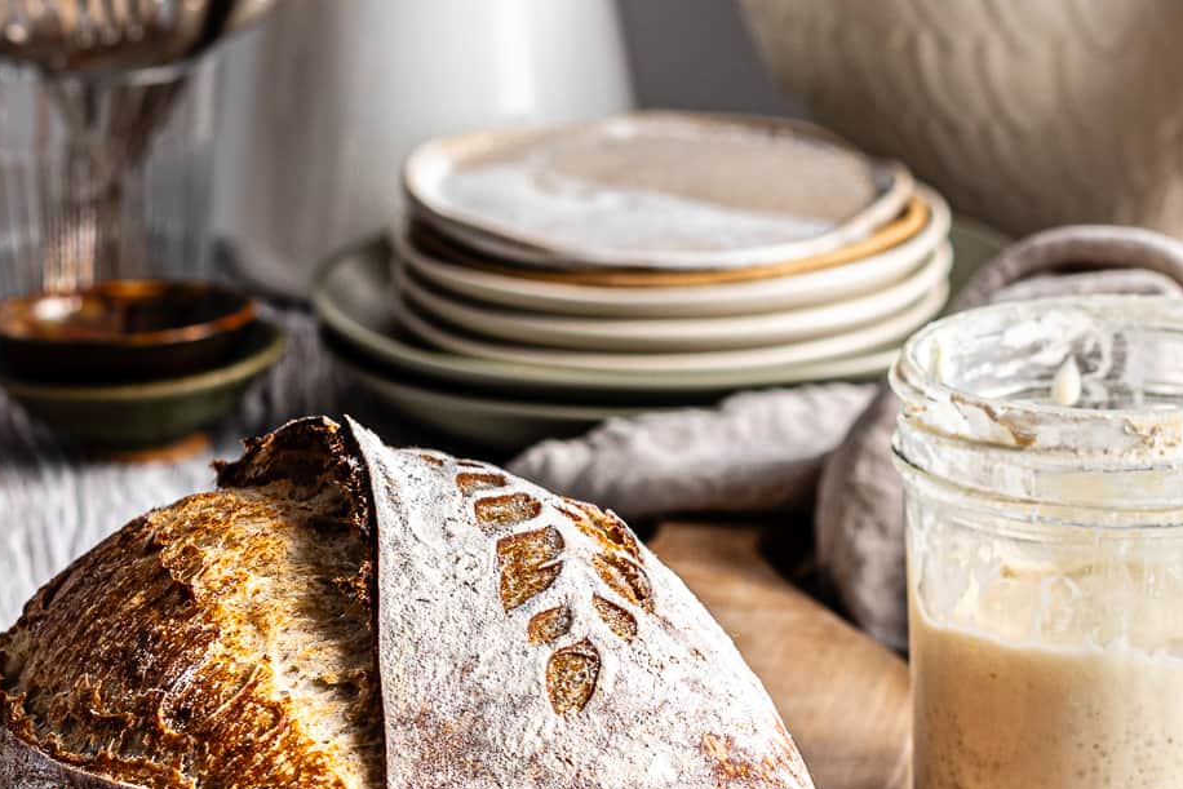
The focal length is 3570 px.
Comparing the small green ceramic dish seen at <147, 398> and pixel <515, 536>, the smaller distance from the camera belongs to pixel <515, 536>.
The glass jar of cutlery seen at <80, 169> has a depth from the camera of 125.2 cm.
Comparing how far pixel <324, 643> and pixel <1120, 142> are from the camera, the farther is pixel <1120, 142>.
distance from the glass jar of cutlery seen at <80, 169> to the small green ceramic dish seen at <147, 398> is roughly 13.0 cm
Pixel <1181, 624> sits 82.5 cm from the camera.
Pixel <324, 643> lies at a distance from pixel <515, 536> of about 4.9 cm.
